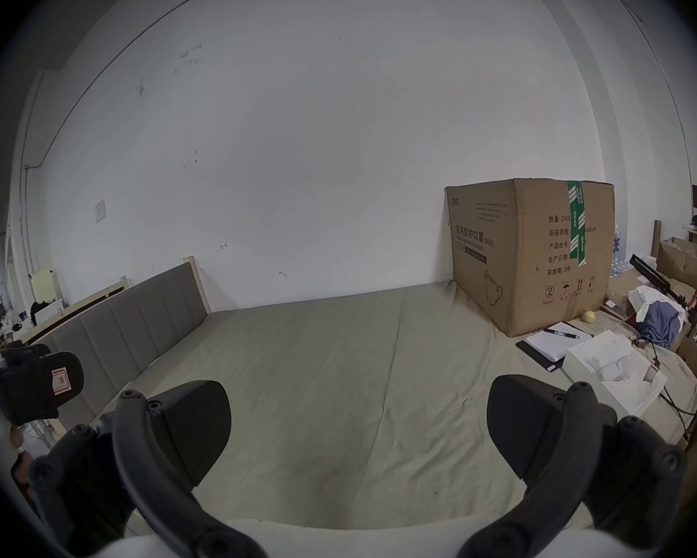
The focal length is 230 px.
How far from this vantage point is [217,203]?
45.13 inches

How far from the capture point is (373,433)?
0.427m

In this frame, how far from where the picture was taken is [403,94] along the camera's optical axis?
897mm

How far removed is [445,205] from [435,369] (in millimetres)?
836

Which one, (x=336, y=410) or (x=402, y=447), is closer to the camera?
(x=402, y=447)

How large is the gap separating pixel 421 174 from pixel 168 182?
60.30 inches

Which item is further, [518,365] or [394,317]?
[394,317]

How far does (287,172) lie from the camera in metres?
1.078

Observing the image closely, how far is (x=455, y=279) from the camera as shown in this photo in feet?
3.782

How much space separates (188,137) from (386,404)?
1.666 meters

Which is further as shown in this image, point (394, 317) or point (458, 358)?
point (394, 317)

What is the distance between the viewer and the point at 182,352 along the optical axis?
0.876 m

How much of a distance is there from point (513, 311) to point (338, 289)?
0.866 metres

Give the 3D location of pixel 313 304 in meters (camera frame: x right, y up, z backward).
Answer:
(-0.180, -0.133, -1.193)

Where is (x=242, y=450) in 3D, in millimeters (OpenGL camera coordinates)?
(-245, -394, -404)

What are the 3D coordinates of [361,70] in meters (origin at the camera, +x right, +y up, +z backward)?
(0.060, 1.064, -0.867)

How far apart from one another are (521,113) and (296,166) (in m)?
1.304

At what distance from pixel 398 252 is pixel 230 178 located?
101.2 cm

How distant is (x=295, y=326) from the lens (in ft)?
3.208

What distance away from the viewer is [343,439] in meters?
0.424

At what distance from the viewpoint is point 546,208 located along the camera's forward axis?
0.480 meters

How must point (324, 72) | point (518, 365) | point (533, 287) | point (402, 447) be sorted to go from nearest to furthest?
point (402, 447), point (518, 365), point (533, 287), point (324, 72)

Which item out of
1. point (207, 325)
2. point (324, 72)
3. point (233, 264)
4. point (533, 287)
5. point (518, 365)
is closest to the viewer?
point (518, 365)
